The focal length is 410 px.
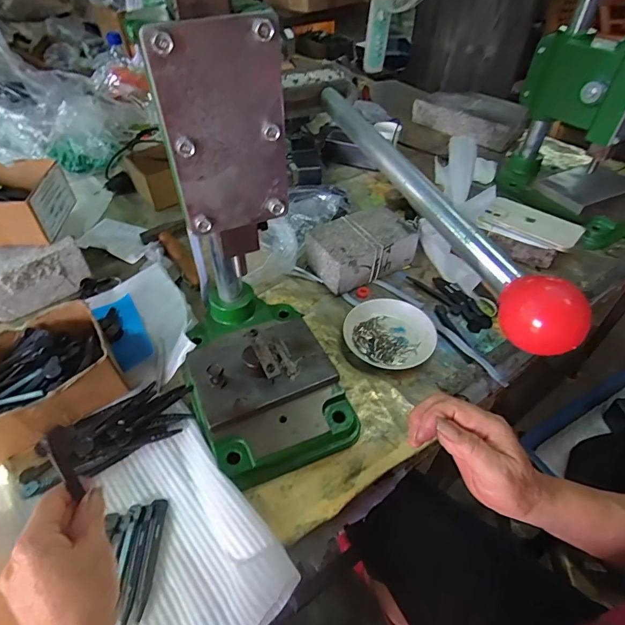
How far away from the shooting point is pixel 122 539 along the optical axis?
0.37 m

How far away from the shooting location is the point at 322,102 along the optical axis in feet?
1.03

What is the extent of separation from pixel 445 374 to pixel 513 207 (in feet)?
1.13

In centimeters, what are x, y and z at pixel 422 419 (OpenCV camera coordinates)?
(8.6, 8.4, 32.3)

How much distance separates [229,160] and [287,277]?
0.37 metres

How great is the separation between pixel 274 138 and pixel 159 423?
333mm

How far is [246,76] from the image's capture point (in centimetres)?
24.1

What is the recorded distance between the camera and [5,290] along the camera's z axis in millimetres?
542

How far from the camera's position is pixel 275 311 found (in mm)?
557

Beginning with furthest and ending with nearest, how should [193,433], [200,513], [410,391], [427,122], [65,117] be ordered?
[427,122], [65,117], [410,391], [193,433], [200,513]

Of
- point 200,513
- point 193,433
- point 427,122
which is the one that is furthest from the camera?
point 427,122

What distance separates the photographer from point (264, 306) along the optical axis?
55.9 centimetres

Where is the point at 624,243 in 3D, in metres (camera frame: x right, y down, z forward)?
(0.515, -0.114, 0.692)

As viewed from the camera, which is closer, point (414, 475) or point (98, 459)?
point (98, 459)

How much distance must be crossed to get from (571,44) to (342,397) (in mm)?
660

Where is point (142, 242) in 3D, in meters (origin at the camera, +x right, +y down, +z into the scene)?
(-0.289, -0.119, 0.690)

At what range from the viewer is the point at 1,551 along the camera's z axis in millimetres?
364

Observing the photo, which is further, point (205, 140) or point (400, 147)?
point (400, 147)

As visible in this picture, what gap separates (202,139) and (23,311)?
1.583 ft

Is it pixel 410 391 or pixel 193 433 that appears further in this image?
pixel 410 391

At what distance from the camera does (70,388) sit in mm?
423

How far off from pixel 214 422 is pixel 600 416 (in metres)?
0.69

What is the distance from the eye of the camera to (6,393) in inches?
17.25
